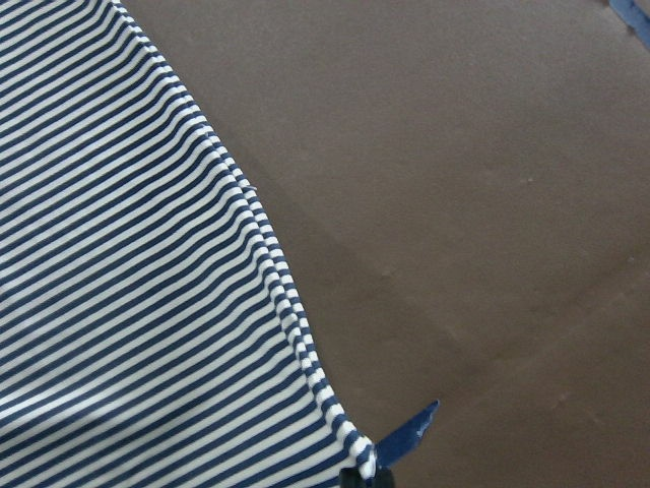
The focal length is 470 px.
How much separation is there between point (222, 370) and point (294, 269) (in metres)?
0.051

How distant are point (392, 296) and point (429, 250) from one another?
2.6cm

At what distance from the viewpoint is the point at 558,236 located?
0.663ft

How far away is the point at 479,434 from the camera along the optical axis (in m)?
0.189

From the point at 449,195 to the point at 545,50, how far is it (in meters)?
0.084

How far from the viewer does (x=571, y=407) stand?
0.190 m

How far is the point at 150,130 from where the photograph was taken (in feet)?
0.707

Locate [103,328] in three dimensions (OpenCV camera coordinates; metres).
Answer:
(-0.095, 0.037, 0.199)

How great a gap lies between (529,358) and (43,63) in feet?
0.853

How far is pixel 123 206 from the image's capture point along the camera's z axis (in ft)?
0.689

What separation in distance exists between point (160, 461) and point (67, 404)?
0.151 ft

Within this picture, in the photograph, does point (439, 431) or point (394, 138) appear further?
point (394, 138)

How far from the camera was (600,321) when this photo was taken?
195 millimetres

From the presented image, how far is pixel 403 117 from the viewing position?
21.4 cm

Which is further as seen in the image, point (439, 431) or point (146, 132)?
point (146, 132)

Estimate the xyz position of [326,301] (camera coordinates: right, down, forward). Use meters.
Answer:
(0.000, 0.025, 0.201)

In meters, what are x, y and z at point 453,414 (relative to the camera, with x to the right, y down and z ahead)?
(0.052, 0.070, 0.191)

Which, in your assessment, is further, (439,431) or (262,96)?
(262,96)

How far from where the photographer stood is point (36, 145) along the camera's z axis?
0.218 meters

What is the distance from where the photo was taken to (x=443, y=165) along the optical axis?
0.688 feet

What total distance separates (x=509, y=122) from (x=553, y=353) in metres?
0.102
